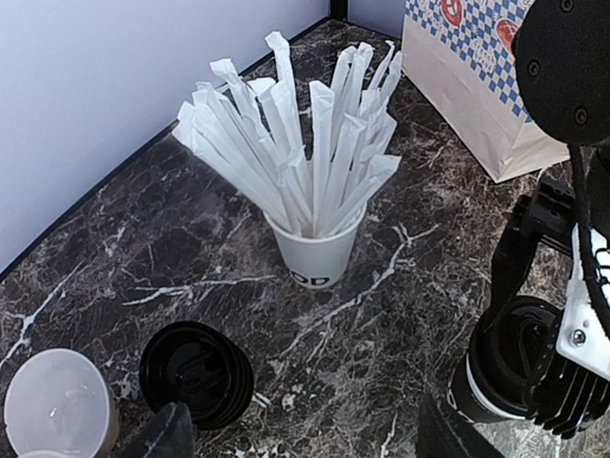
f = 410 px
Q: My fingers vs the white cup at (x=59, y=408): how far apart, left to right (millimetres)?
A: left 231
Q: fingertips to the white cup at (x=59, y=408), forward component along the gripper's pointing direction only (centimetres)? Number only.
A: 14.5
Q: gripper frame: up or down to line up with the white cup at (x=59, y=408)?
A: down
